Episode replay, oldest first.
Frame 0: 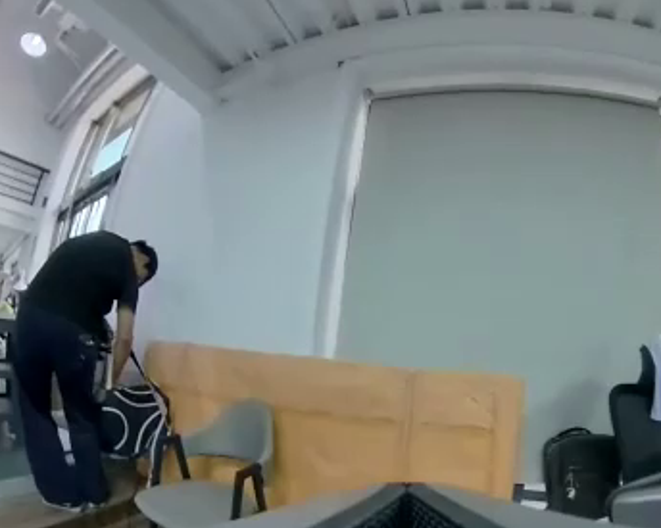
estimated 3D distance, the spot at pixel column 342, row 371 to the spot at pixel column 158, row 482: 93.3cm
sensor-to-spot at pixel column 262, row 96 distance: 195.6cm
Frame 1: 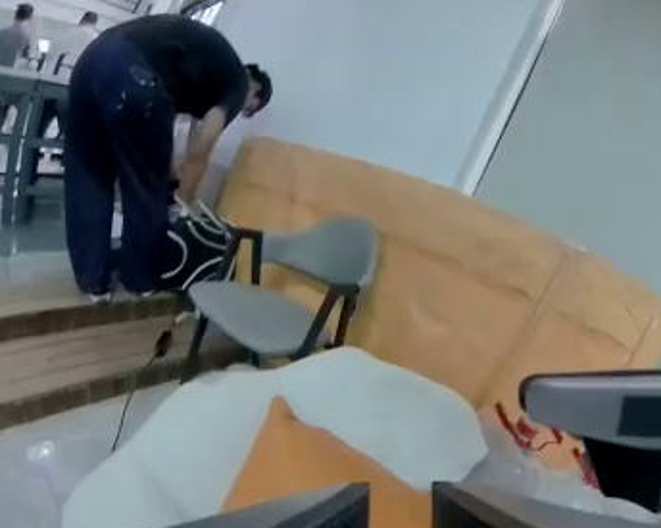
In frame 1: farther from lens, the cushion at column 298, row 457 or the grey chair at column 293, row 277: the grey chair
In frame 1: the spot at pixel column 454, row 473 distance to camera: 43.2cm
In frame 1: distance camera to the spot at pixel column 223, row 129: 121.1cm
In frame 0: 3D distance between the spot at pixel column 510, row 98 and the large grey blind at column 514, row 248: 90.8cm
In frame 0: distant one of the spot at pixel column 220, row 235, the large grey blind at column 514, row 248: the spot at pixel column 220, row 235
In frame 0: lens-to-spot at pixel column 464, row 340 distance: 112.1cm
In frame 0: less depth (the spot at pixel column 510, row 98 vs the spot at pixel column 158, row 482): the spot at pixel column 158, row 482
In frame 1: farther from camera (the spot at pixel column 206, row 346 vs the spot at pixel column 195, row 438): the spot at pixel column 206, row 346
